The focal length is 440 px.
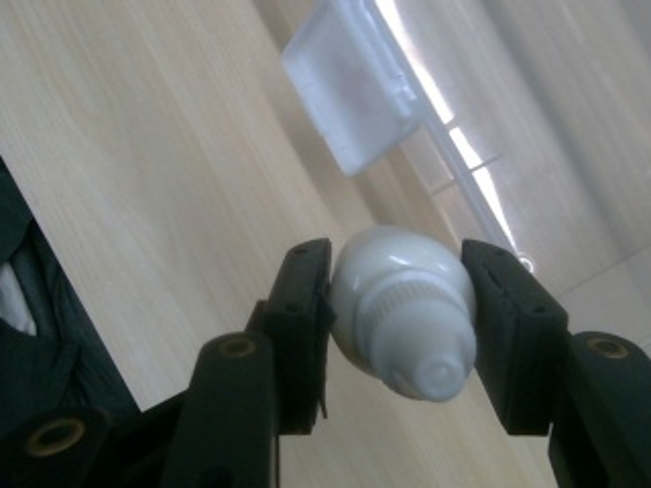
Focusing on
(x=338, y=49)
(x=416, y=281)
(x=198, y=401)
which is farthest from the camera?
(x=338, y=49)

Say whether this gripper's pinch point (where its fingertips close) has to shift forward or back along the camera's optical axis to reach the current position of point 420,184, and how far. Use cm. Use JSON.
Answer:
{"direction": "forward", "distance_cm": 15.4}

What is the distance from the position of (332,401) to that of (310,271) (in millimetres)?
199

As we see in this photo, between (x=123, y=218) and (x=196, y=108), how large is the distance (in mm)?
80

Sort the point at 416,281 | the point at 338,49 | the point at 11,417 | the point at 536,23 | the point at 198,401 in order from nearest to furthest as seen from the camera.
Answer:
the point at 198,401
the point at 416,281
the point at 338,49
the point at 536,23
the point at 11,417

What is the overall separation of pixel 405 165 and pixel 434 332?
8.18 inches

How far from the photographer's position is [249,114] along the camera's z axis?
27.0 centimetres

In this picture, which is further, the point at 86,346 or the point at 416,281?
the point at 86,346

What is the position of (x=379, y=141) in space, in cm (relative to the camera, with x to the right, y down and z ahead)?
(2.4, -4.5, 19.4)

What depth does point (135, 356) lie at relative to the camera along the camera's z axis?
0.28m

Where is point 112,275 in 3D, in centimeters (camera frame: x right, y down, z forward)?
(-12.9, 1.9, 27.6)

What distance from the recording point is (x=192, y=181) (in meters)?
0.27

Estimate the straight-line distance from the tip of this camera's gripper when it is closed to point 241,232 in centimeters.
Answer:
17.4

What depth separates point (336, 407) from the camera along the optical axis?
0.27 meters

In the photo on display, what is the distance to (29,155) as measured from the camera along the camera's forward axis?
0.28m

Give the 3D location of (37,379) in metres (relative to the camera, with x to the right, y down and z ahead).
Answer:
(-0.227, 0.107, 0.361)

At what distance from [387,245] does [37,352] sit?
37.4 centimetres

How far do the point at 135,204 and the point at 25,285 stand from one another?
16.0 cm

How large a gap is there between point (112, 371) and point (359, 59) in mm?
332

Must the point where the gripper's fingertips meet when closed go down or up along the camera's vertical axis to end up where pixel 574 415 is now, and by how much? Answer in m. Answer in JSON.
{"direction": "down", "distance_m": 0.018}

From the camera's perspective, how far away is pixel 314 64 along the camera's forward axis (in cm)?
20.8

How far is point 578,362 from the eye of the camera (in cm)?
6.3

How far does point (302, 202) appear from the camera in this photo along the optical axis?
0.883ft

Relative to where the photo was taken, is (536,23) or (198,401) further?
(536,23)

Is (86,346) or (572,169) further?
(86,346)

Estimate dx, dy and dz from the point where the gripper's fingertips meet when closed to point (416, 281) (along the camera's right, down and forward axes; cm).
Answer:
(0.1, -0.2, -3.2)

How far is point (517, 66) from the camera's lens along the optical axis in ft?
0.86
